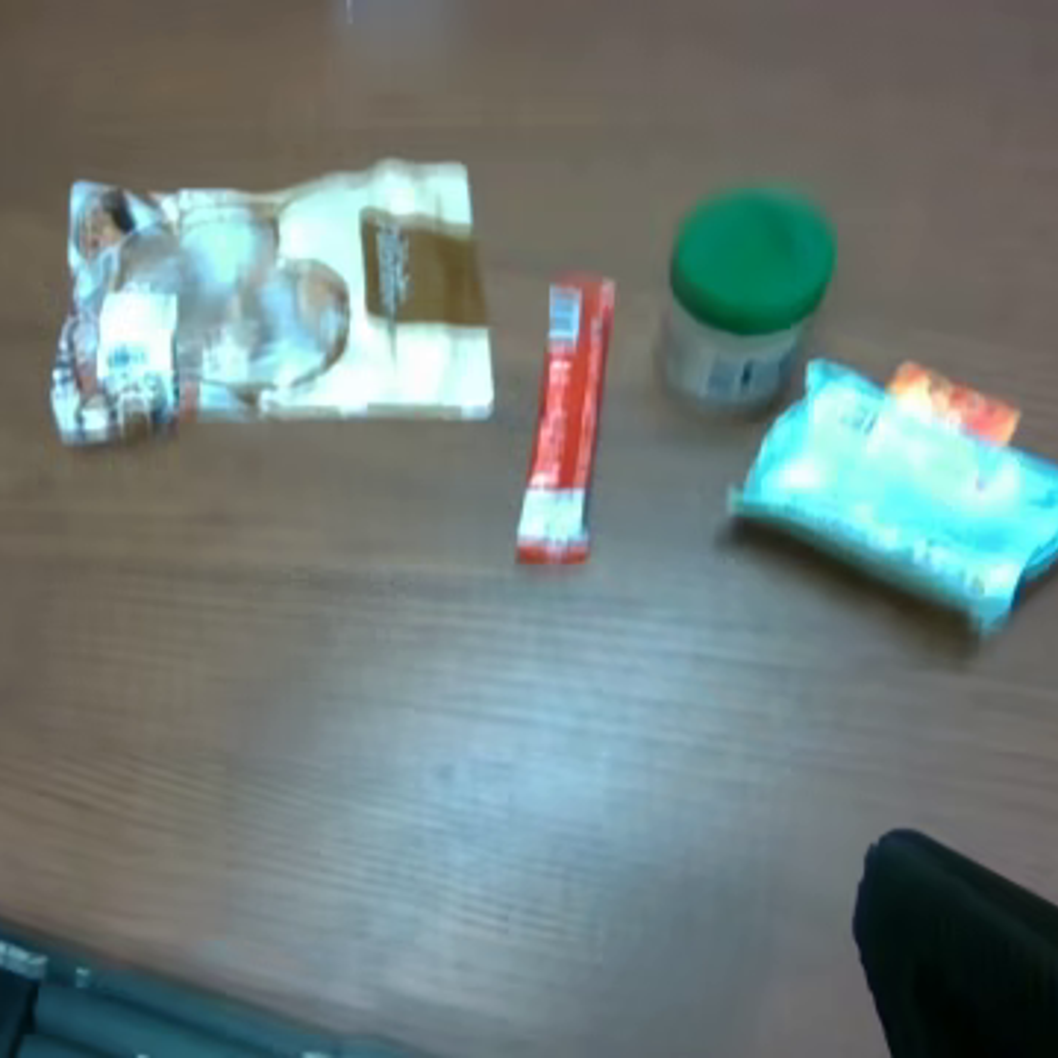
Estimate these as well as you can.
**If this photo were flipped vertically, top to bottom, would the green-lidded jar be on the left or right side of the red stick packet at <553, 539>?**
Right.

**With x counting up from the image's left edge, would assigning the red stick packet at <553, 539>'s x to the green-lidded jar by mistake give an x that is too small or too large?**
Too small.

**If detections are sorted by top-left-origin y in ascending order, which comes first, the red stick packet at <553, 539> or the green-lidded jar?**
The green-lidded jar.

